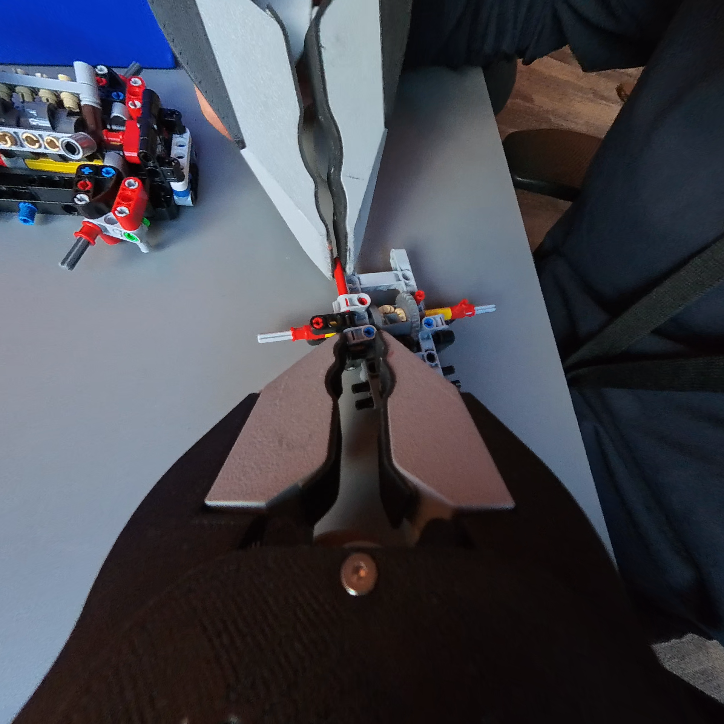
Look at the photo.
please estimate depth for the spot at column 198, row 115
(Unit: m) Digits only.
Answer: 0.190
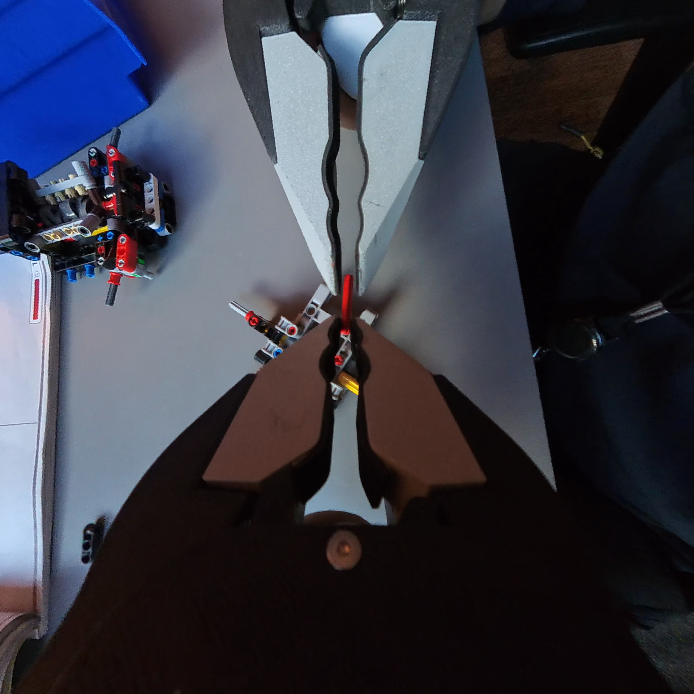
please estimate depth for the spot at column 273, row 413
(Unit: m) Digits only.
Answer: 0.081
